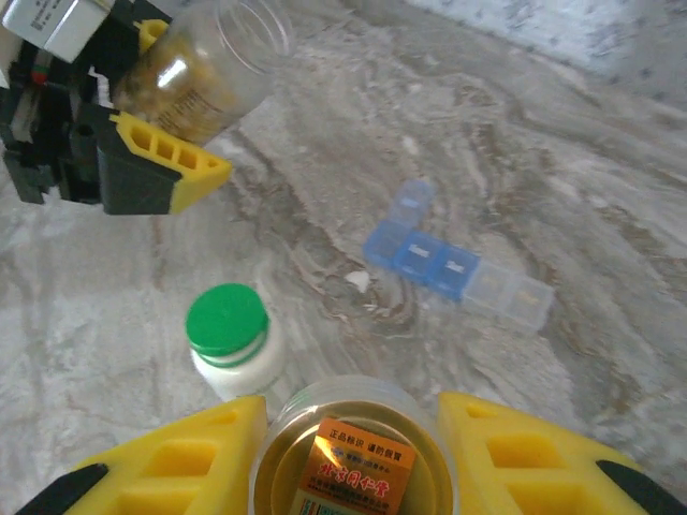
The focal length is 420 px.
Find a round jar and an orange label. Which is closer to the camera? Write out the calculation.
Round jar: pixel (239, 351), depth ≈ 19.9 cm
Orange label: pixel (356, 472), depth ≈ 7.6 cm
Comparison: 7.6 < 19.9
Closer to the camera: orange label
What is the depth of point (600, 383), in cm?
28.2
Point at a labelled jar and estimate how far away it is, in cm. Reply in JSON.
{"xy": [204, 75], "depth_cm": 18.5}
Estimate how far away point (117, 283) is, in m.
0.35
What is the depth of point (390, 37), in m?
0.59
